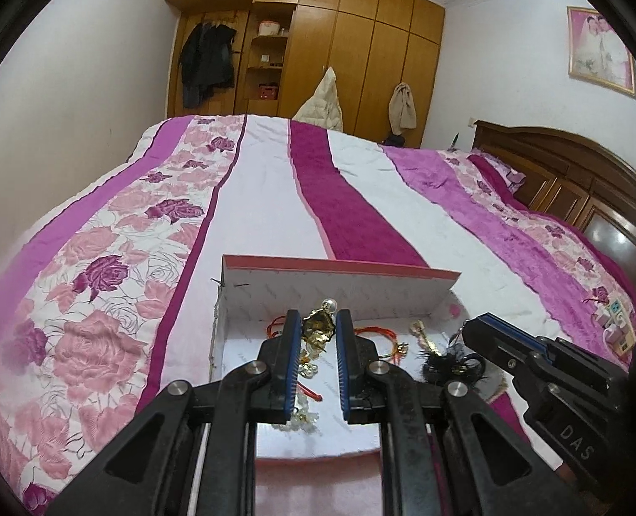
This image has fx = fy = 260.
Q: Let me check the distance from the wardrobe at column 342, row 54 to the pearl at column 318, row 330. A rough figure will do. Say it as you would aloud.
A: one hundred four inches
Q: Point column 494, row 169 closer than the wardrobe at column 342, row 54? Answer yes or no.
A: yes
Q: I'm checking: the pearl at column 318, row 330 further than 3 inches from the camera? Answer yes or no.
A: yes
